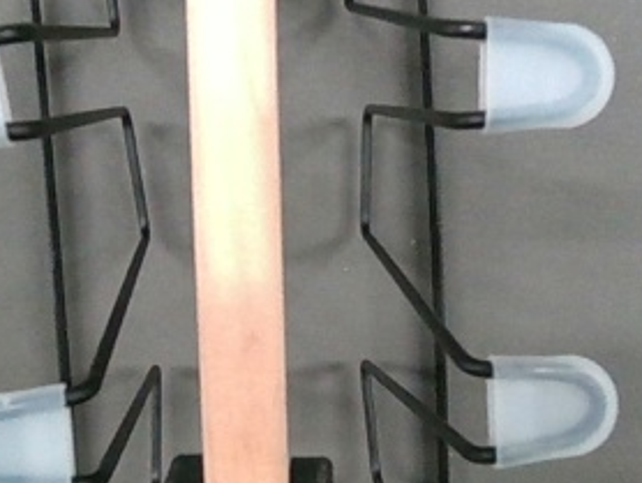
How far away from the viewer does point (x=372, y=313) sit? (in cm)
It's about 32.2 cm away.
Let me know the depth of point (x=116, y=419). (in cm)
Looks like 32.0 cm.
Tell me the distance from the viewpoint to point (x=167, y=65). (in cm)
It's about 30.5 cm away.
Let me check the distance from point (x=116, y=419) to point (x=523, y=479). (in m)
Estimated: 0.149 m.
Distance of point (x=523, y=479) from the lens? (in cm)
It's about 33.2 cm away.
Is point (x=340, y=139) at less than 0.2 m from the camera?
No.
